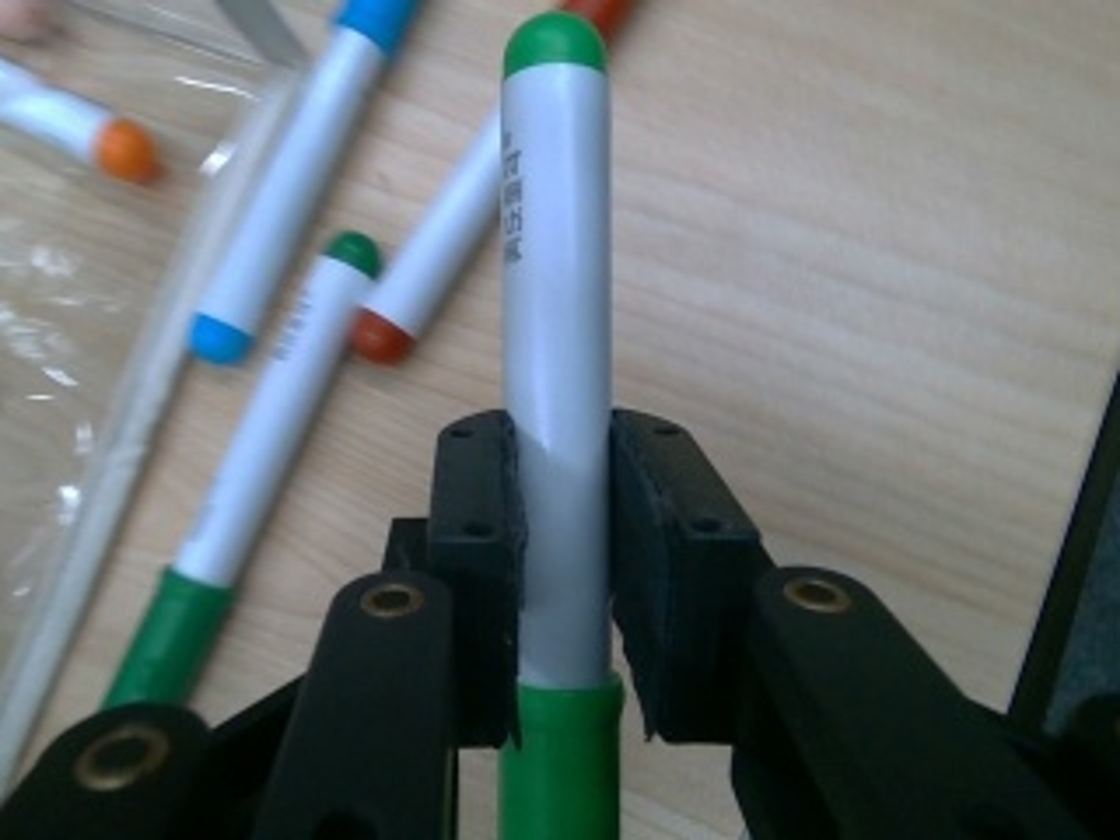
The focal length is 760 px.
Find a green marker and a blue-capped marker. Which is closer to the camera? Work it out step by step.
Green marker: at (558, 771), depth ≈ 9.6 cm
Blue-capped marker: at (320, 113), depth ≈ 18.8 cm
Depths: 9.6 < 18.8
Closer: green marker
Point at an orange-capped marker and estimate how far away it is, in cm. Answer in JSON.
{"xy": [78, 113], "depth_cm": 19.3}
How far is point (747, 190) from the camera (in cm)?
19.1
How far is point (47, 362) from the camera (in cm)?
19.8
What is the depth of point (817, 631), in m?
0.067
